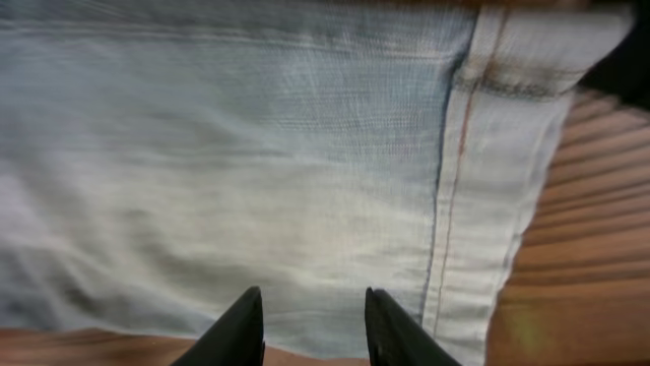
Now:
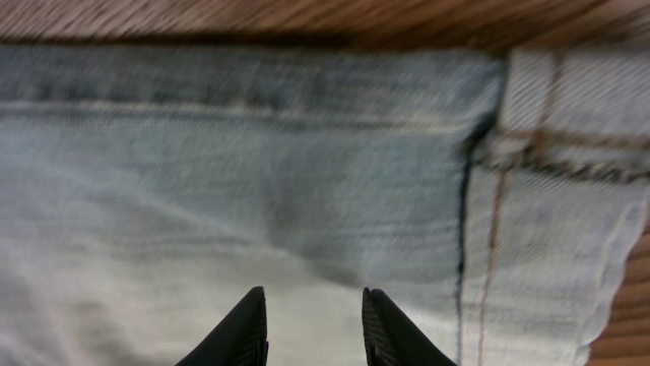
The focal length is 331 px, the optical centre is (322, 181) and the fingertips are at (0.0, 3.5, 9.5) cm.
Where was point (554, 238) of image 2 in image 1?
[500, 147]
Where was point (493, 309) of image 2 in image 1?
[458, 204]
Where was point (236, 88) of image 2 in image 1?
[301, 19]
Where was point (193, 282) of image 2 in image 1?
[231, 189]
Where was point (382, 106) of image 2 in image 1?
[400, 36]
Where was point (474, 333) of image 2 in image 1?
[445, 225]
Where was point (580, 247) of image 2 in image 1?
[517, 154]
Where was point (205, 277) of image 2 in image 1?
[242, 184]
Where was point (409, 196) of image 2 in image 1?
[408, 111]
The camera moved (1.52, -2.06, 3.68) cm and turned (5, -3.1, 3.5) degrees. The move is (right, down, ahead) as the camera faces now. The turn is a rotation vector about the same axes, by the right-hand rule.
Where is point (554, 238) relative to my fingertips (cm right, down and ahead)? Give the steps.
Match in image 1: (500, 147)
Lens distortion: small
With the camera's turn undone = (500, 147) rotated by (-5, 3.1, -3.5) degrees = (521, 164)
Parallax in y = 164 - 238 = -74 px
Pixels from centre = 164 - 181 = -17 px
Depth = (focal length * move down - pixels from centre * move ahead) / parallax = (331 * (-2.06) - (-17) * 3.68) / (-74) = (-681.86 - (-62.56)) / (-74) = -619.3 / (-74) = 8.4 cm
Right of the camera = (x - centre x) * depth / focal length = (554 - 322) * 8.4 / 331 = 5.9 cm
Down from the camera = (y - centre y) * depth / focal length = (238 - 181) * 8.4 / 331 = 1.4 cm
Offset = (right, down, depth) - fingertips = (5.9, 1.4, 8.4) - (0.0, 3.5, 9.5) = (5.9, -2.1, -1.1) cm
Is that point where the fingertips would close? no
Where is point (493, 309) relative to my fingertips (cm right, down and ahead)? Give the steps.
Match in image 1: (458, 204)
Lens distortion: small
With the camera's turn undone = (458, 204) rotated by (-5, 3.1, -3.5) degrees = (483, 225)
Parallax in y = 225 - 309 = -84 px
Pixels from centre = 225 - 181 = 44 px
Depth = (focal length * move down - pixels from centre * move ahead) / parallax = (331 * (-2.06) - 44 * 3.68) / (-84) = (-681.86 - 161.92) / (-84) = -843.78 / (-84) = 10.0 cm
Right of the camera = (x - centre x) * depth / focal length = (493 - 322) * 10.0 / 331 = 5.2 cm
Down from the camera = (y - centre y) * depth / focal length = (309 - 181) * 10.0 / 331 = 3.9 cm
Offset = (right, down, depth) - fingertips = (5.2, 3.9, 10.0) - (0.0, 3.5, 9.5) = (5.2, 0.4, 0.5) cm
Is that point where the fingertips would close? no
